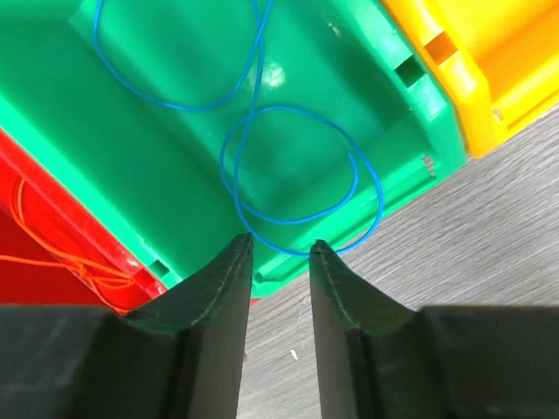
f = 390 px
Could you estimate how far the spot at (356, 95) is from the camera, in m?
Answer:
Around 0.187 m.
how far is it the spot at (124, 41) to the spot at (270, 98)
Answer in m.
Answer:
Roughly 0.079 m in a straight line.
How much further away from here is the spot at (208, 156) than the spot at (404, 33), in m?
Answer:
Looks like 0.104 m.
